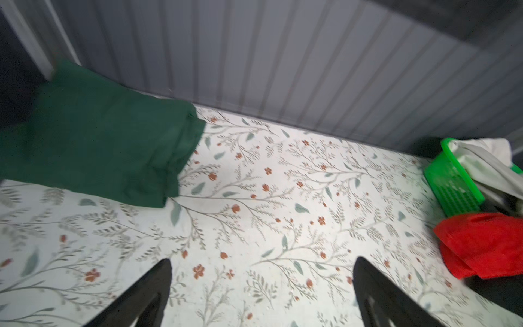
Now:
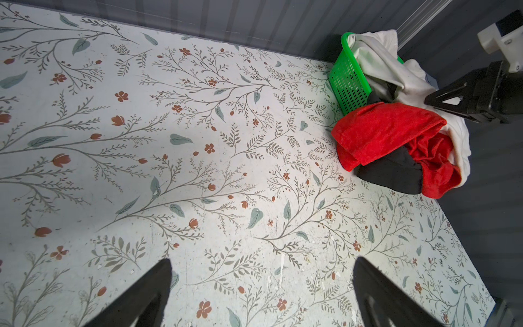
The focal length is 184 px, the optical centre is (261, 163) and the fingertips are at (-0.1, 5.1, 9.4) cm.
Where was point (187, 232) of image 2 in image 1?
[304, 290]
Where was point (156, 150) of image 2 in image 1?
[286, 214]
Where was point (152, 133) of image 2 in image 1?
[284, 200]
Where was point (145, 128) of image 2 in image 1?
[280, 196]
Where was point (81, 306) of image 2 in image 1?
[237, 322]
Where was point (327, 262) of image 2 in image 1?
out of view
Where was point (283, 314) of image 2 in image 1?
out of view
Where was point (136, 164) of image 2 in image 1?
[274, 222]
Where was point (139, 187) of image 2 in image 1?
[275, 240]
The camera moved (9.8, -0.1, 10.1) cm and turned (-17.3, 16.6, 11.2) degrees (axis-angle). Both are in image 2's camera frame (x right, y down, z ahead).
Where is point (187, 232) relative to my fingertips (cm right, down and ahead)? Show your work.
In image 1: (304, 290)
Lens distortion: small
Corrected for the turn = (304, 290) rotated by (17.3, -16.6, -11.2) degrees = (263, 214)
Shift in x = 263 - 187 = 76 px
Pixels from centre = 263 - 261 = 2 px
Depth = (focal length * move right - pixels from centre * move ahead) / shift = (184 * 9.8 - 2 * 10.1) / 76 = (1803.2 - 20.2) / 76 = 1783 / 76 = 23.5 cm
Right of the camera ≈ -9.5 cm
Down from the camera ≈ 8.2 cm
From the fingertips = (right, down, depth) - fingertips = (-9.5, 8.2, 23.5) - (-0.1, 5.1, 9.4) = (-9.4, 3.1, 14.1) cm
Is that point where the fingertips would close? no
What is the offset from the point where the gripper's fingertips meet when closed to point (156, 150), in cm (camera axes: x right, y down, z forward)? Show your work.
In image 1: (286, 214)
Lens distortion: small
Corrected for the turn = (286, 214) rotated by (17.3, -16.6, -11.2) degrees = (236, 157)
Shift in x = 236 - 156 = 80 px
Pixels from centre = 236 - 261 = -25 px
Depth = (focal length * move right - pixels from centre * move ahead) / shift = (184 * 9.8 - (-25) * 10.1) / 80 = (1803.2 - (-252.5)) / 80 = 2055.7 / 80 = 25.7 cm
Right of the camera = (x - centre x) * depth / focal length = (156 - 261) * 25.7 / 184 = -14.7 cm
Down from the camera = (y - centre y) * depth / focal length = (150 - 163) * 25.7 / 184 = -1.8 cm
From the fingertips = (right, down, depth) - fingertips = (-14.7, -1.8, 25.7) - (-0.1, 5.1, 9.4) = (-14.6, -6.9, 16.3) cm
Is that point where the fingertips would close? no
